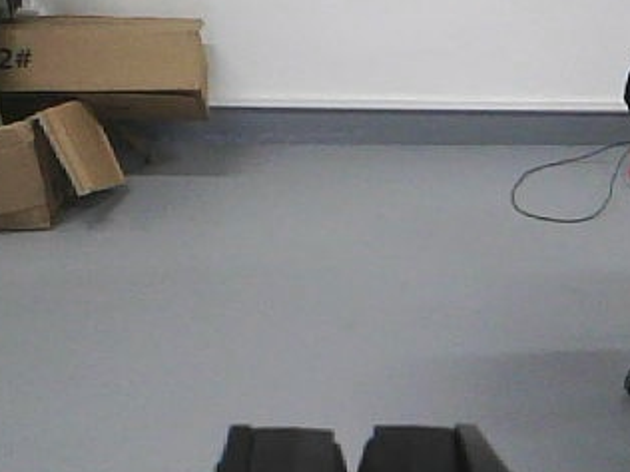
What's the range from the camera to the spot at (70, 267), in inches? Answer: Looks like 81.6 inches.
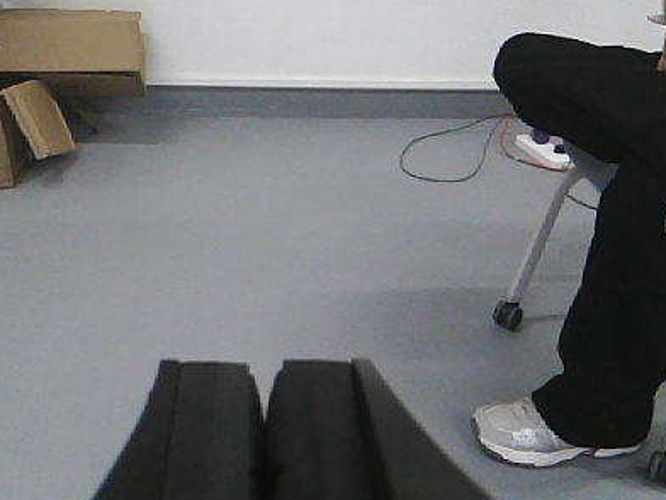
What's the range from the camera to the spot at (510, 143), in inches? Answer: Looks like 103.3 inches.
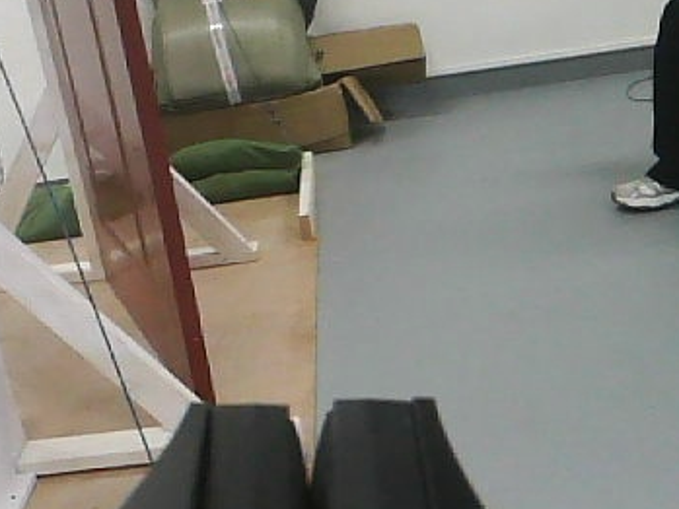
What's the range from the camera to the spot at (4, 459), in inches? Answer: Looks like 68.1 inches.
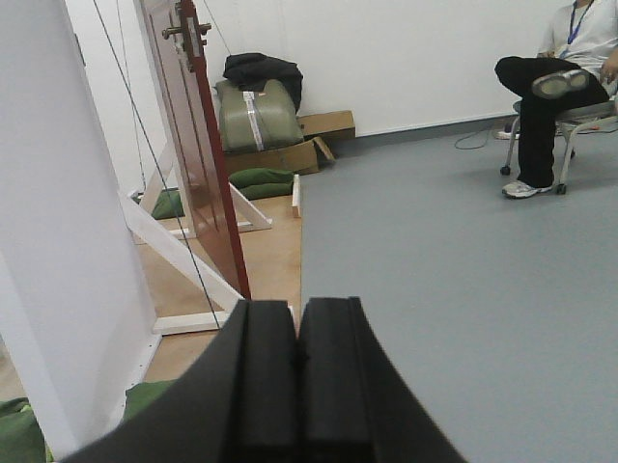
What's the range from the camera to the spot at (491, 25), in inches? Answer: Looks like 147.1 inches.
